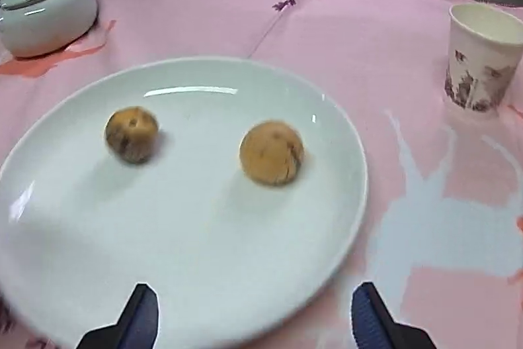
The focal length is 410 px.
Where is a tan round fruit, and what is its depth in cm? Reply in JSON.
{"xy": [271, 149], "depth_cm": 24.6}
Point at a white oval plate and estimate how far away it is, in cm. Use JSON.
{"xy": [231, 253], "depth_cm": 23.3}
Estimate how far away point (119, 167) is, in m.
0.286
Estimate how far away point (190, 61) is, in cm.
32.8
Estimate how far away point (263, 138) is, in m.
0.251
